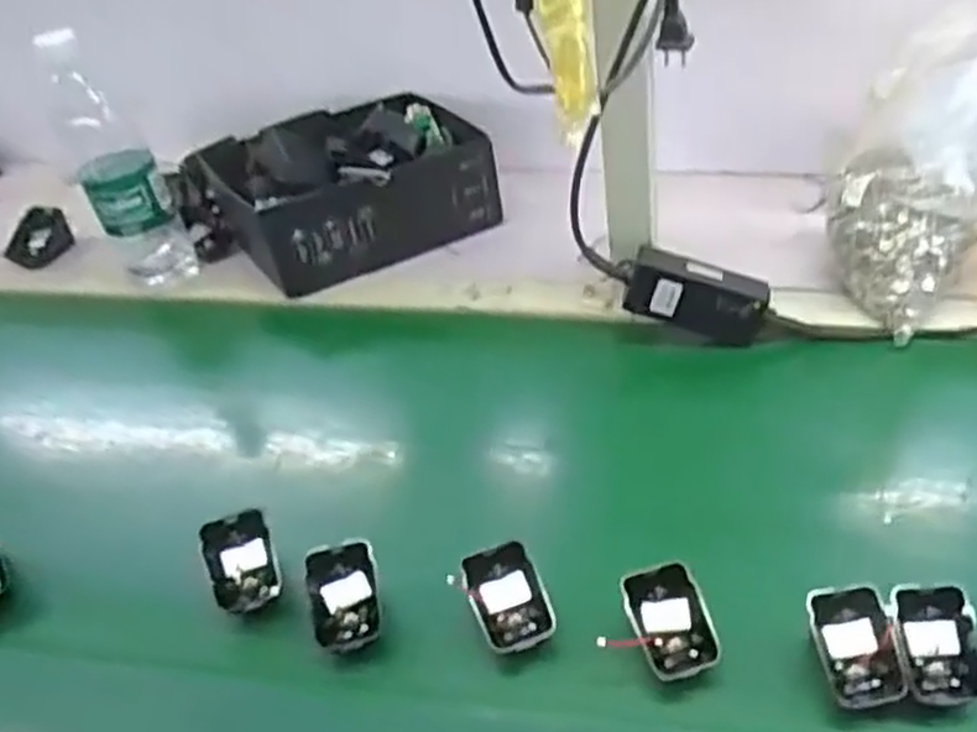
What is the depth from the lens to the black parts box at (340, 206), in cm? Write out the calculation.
Edges: (230, 230), (491, 141)
Real size parallel to the image plane ≈ 28.0 cm
Size in the image = √((491 - 230)² + (230 - 141)²) = 276 px
Focal length ≈ 890 px
Depth = focal length × real size / size in the image = 890 × 28.0 / 276 = 90.3 cm
